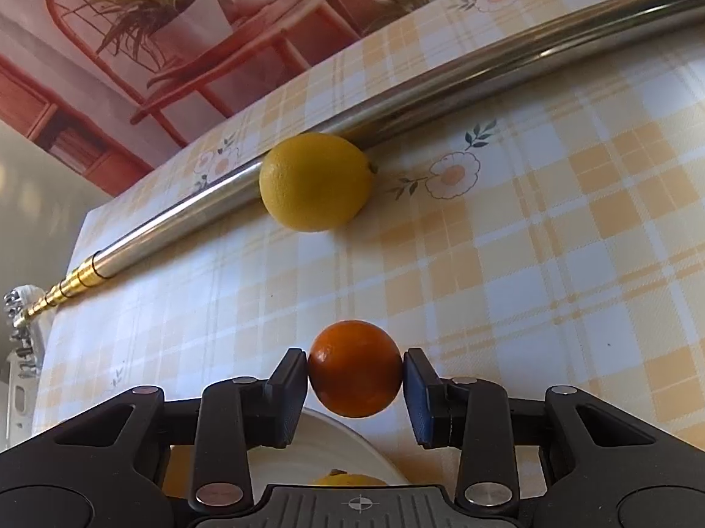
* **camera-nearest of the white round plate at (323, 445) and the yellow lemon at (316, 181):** The white round plate
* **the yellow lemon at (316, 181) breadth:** 6.1 cm
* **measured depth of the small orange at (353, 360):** 13.0 cm
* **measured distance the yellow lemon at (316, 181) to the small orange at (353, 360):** 12.1 cm
